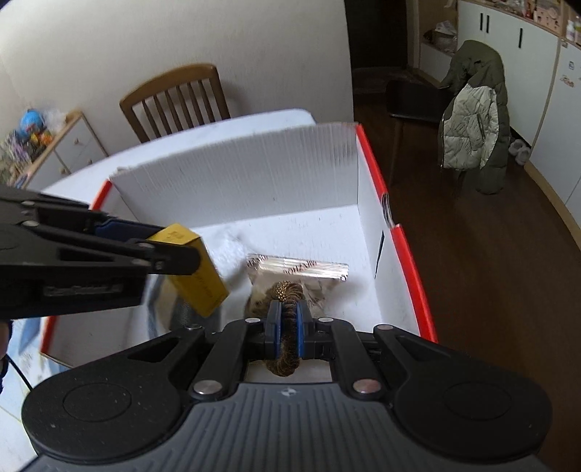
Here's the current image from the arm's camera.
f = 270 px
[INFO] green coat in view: Yes
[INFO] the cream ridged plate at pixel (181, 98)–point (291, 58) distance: Cream ridged plate not visible
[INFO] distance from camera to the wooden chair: 86.5 centimeters
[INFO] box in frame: Yes
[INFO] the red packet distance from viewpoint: No red packet in this image
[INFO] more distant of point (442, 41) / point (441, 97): Point (442, 41)
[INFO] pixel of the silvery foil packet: (298, 271)
